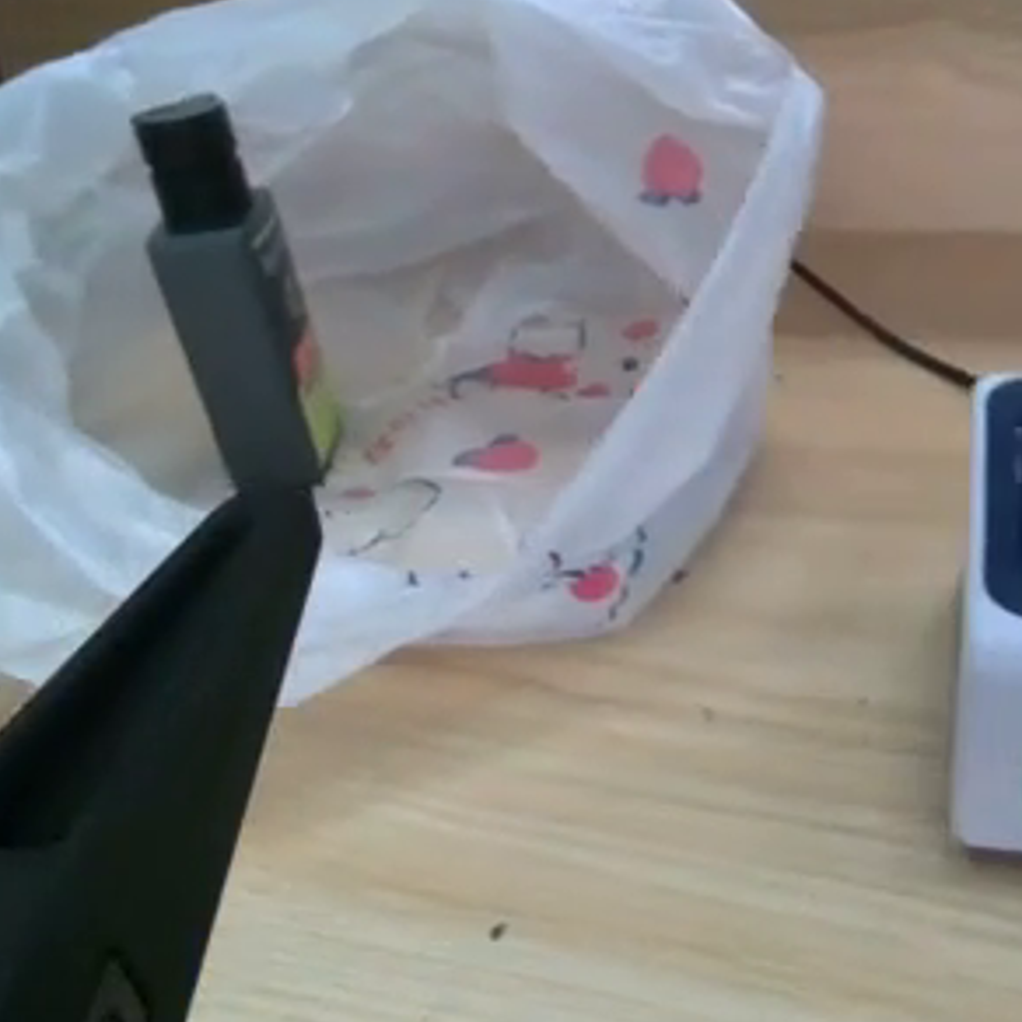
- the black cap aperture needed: 2.9 cm
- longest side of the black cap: 4.2 cm
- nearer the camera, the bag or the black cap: the black cap
